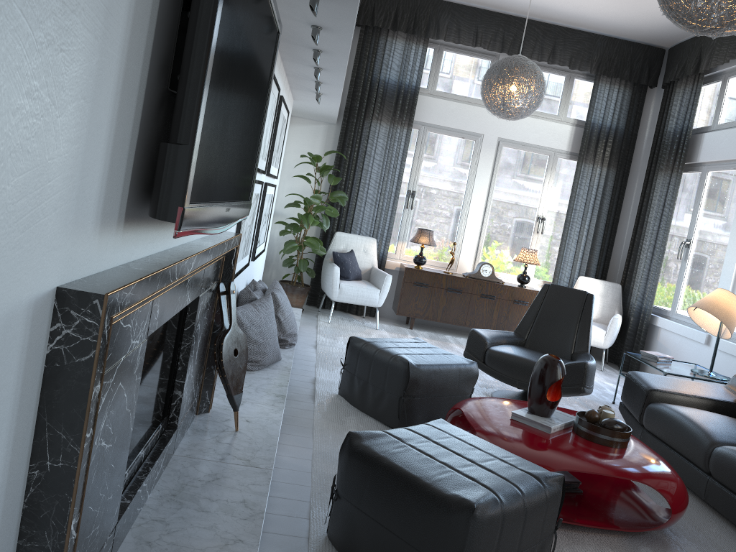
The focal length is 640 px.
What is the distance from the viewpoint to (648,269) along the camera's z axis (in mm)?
6156

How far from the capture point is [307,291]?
609cm

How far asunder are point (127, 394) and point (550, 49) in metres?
6.06

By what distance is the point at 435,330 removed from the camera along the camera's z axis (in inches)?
257

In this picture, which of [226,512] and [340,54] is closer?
[226,512]

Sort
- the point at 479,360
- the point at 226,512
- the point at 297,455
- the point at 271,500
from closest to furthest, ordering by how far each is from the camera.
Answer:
1. the point at 226,512
2. the point at 271,500
3. the point at 297,455
4. the point at 479,360

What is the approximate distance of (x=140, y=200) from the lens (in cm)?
138

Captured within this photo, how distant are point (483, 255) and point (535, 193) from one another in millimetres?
858

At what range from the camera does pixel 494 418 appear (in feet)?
9.43

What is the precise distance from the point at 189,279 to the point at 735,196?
16.4 feet

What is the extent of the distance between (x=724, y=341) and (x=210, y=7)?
16.5 feet

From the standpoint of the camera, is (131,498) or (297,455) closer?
(131,498)

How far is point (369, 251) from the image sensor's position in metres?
6.41

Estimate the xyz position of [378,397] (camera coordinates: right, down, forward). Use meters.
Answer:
(0.06, 0.79, 3.43)

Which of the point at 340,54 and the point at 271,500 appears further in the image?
the point at 340,54

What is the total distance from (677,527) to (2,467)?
2.76 m

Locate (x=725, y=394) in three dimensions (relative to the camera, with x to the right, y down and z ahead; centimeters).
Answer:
(214, 86, 381)

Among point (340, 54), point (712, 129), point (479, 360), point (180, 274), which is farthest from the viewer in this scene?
point (712, 129)

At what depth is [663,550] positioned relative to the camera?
2509 millimetres

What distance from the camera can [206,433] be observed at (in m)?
2.46

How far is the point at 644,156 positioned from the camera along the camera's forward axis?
681cm

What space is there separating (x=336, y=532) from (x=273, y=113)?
7.89ft

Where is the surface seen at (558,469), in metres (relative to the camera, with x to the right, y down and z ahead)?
(0.74, 0.86, 2.49)
